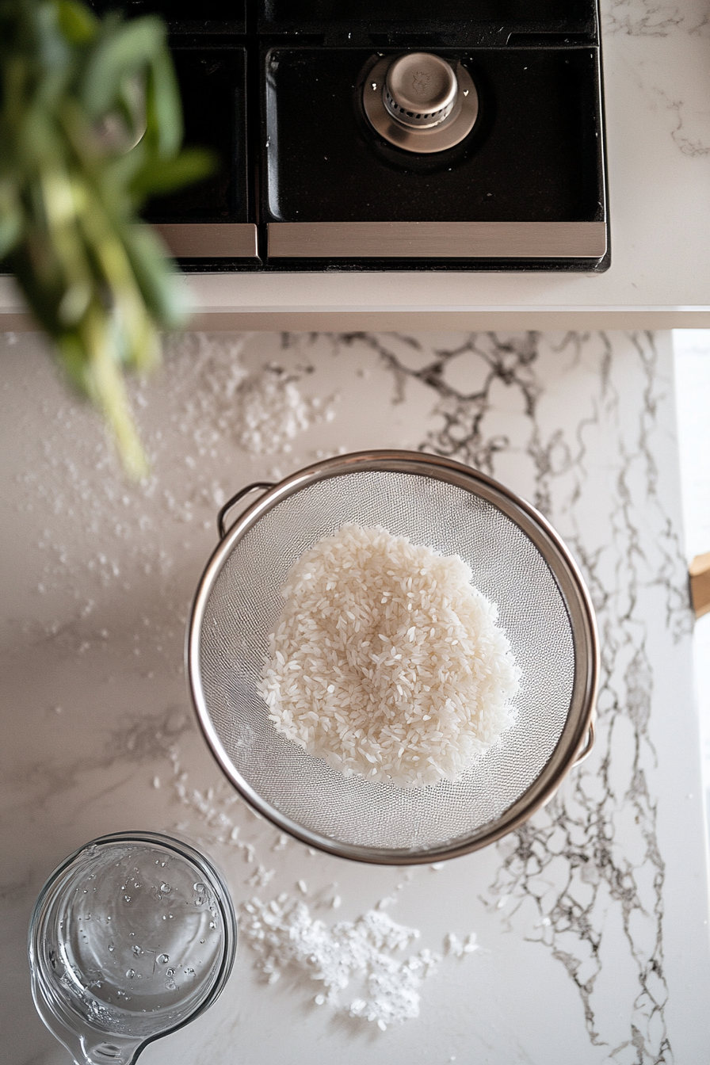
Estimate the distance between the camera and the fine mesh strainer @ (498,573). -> ~57.1 centimeters
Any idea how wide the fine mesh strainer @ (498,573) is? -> ~21.9 centimeters
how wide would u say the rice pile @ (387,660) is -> ~12.2 centimeters
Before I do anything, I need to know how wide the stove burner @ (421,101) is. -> ~5.9 centimeters
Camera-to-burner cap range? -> ~52.1 centimeters
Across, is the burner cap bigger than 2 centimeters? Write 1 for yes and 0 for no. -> 1
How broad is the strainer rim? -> ~21.6 centimeters
